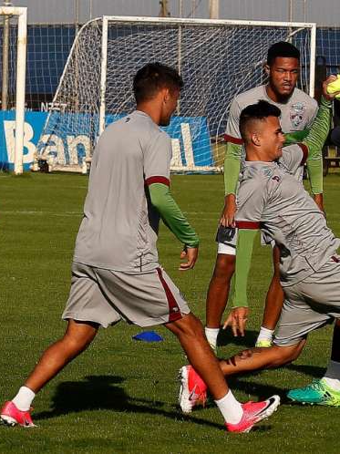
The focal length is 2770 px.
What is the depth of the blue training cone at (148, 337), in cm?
2082.0
